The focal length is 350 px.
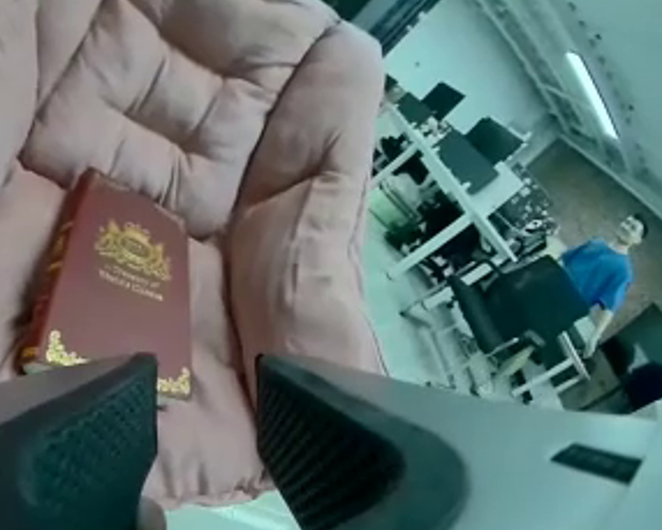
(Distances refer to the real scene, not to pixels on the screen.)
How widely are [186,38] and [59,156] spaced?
0.873 ft

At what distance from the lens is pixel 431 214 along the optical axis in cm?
291.4

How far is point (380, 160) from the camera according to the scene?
3.600 m

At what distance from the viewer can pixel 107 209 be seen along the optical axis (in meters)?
0.359

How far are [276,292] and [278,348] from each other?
0.236 ft

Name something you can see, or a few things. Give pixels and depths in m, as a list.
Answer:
- book [116,271]: 0.335 m

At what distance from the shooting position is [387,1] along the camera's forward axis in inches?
153.43

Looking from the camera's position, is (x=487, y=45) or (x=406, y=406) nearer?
(x=406, y=406)

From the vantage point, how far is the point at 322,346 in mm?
427

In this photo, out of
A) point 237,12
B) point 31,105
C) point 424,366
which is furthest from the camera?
point 424,366

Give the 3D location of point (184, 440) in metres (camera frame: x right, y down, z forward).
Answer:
(-0.145, 0.198, 0.352)

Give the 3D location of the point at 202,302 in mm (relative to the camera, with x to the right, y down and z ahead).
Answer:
(-173, 56, 469)

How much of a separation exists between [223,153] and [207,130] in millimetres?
46

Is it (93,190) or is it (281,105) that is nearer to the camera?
(93,190)

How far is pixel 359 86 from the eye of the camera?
58.0cm

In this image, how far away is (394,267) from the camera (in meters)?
2.558

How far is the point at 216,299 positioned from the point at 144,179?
0.208 meters

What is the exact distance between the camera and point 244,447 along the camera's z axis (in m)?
0.398
